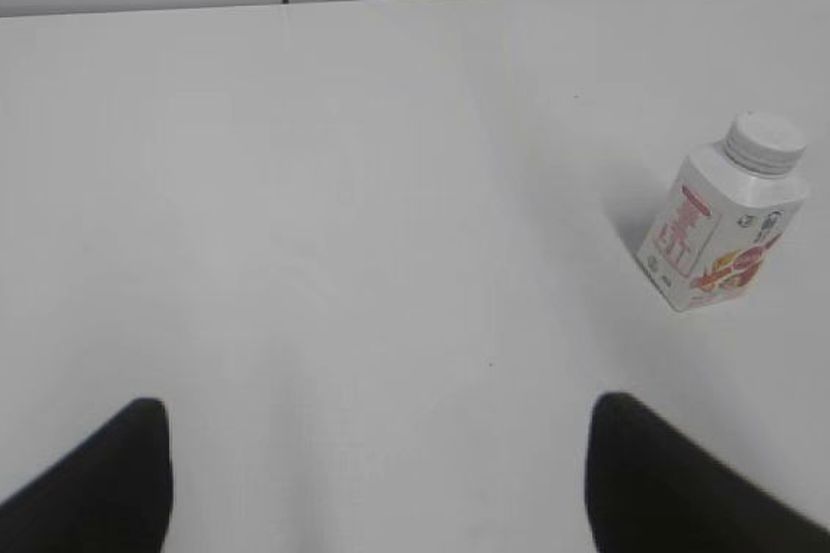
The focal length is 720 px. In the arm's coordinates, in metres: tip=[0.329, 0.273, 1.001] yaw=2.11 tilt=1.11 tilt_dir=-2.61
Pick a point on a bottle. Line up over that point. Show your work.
Bottle: at (714, 240)
Where the gripper would land: below the picture
Error right in the picture ≈ 0.195 m
Error up in the picture ≈ 0.220 m
Picture right, in the arm's axes = (cos(yaw), sin(yaw)) = (cos(2.11), sin(2.11)) = (-0.513, 0.858)
Picture up, in the arm's axes = (-sin(yaw), cos(yaw)) = (-0.858, -0.513)
Move = error right × picture right + error up × picture up = 0.195 × (-0.513, 0.858) + 0.220 × (-0.858, -0.513) = (-0.289, 0.054) m
Goal = tip + move = (0.329, 0.273) + (-0.289, 0.054) = (0.040, 0.327) m
Length of the move = √((-0.289)² + 0.054²) = 0.294 m
Already lined up (within 0.02 m)? 0.294 ≥ 0.02, so no
